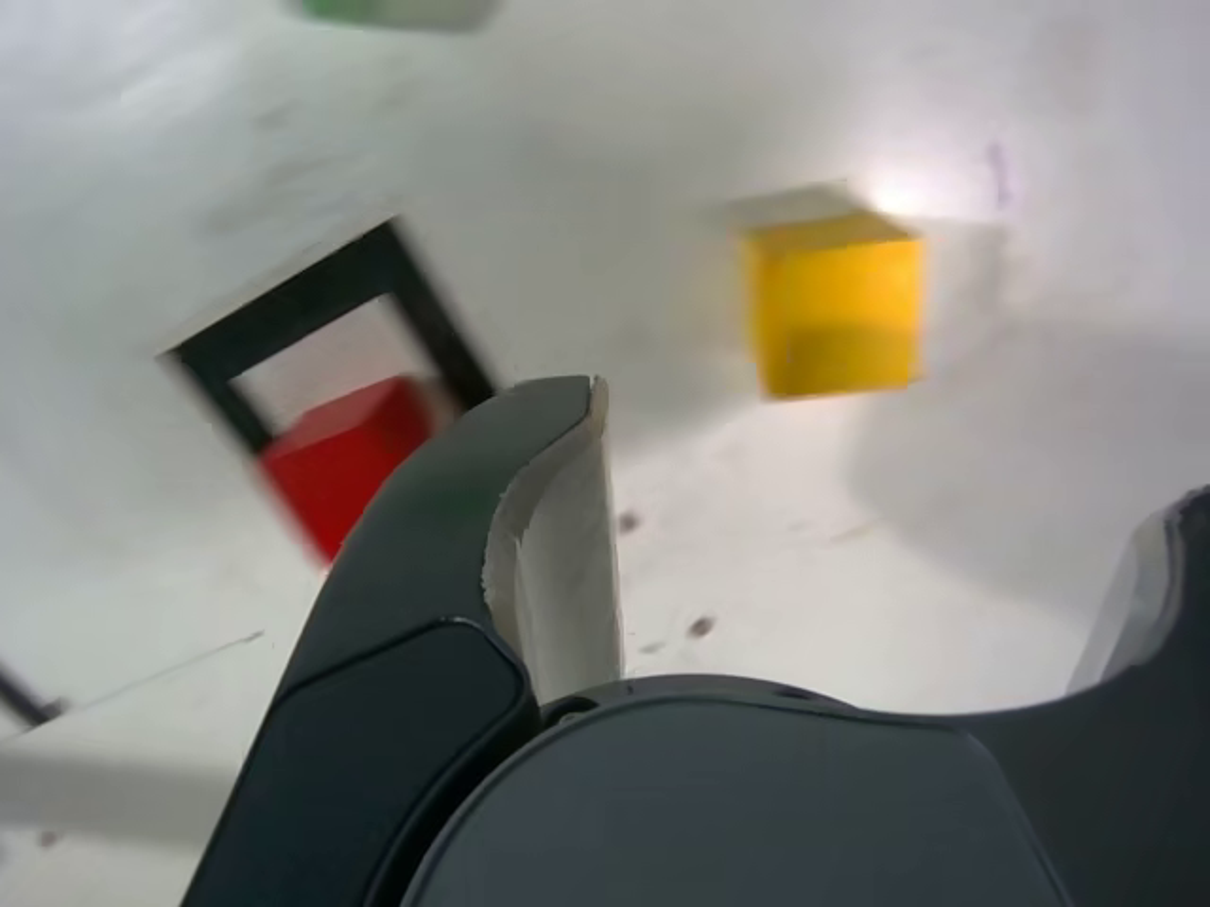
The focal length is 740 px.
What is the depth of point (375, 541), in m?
0.085
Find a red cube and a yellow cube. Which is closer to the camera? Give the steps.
Red cube: at (333, 458), depth ≈ 21.5 cm
Yellow cube: at (834, 284), depth ≈ 18.7 cm
Depths: 18.7 < 21.5
Answer: yellow cube
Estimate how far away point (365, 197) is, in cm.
22.0
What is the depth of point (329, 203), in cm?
22.1
